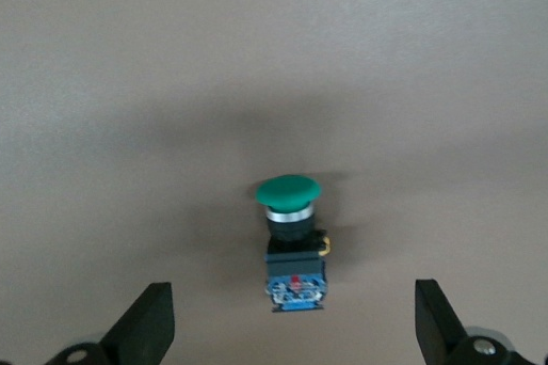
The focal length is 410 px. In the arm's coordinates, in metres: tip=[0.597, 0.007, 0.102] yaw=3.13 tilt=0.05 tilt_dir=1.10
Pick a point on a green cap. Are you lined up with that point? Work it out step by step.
Green cap: at (287, 194)
Going straight down, the gripper lands at: (304, 218)
Gap right in the picture ≈ -0.010 m
Gap up in the picture ≈ 0.015 m
Picture right, in the arm's axes = (cos(yaw), sin(yaw)) = (cos(3.13), sin(3.13)) = (-1.000, 0.012)
Picture up, in the arm's axes = (-sin(yaw), cos(yaw)) = (-0.012, -1.000)
Move = gap right × picture right + gap up × picture up = -0.010 × (-1.000, 0.012) + 0.015 × (-0.012, -1.000) = (0.010, -0.015) m
Goal = tip + move = (0.597, 0.007) + (0.010, -0.015) = (0.607, -0.008) m
Distance to move = √(0.010² + (-0.015)²) = 0.018 m
Lined up (within 0.02 m)? 0.018 < 0.02, so yes
